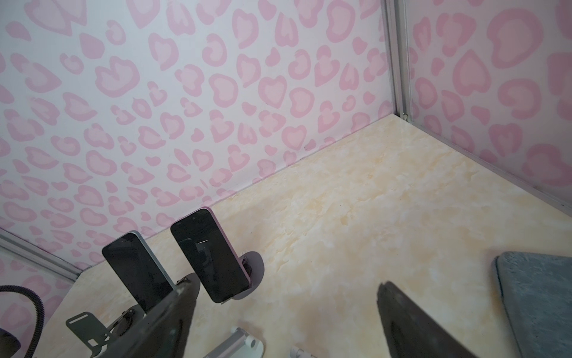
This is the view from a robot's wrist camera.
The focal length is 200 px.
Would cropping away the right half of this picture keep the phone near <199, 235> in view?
Yes
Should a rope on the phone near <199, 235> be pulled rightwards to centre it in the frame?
Yes
